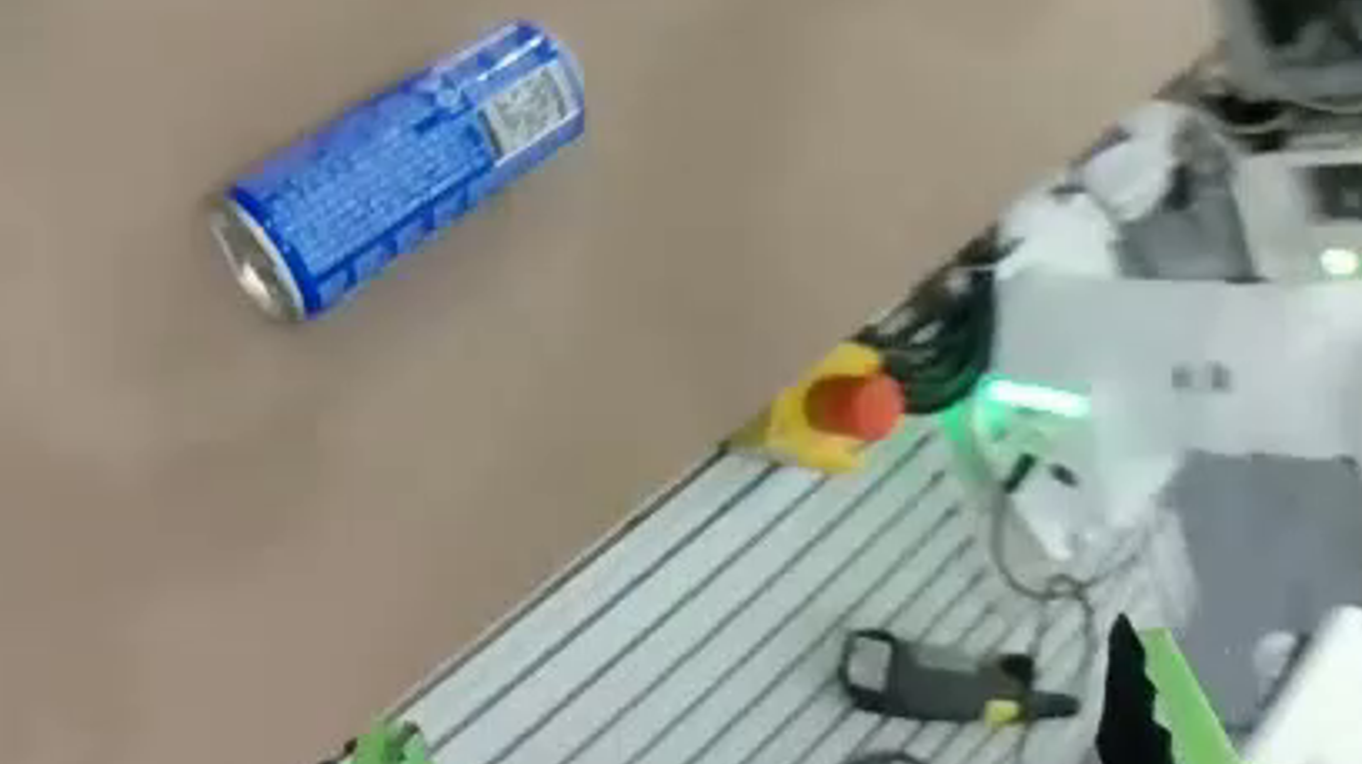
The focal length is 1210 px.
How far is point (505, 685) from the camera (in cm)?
63.1
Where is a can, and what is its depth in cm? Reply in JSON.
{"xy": [412, 155], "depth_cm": 38.5}
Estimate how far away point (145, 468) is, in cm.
38.5
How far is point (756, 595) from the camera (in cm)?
73.0
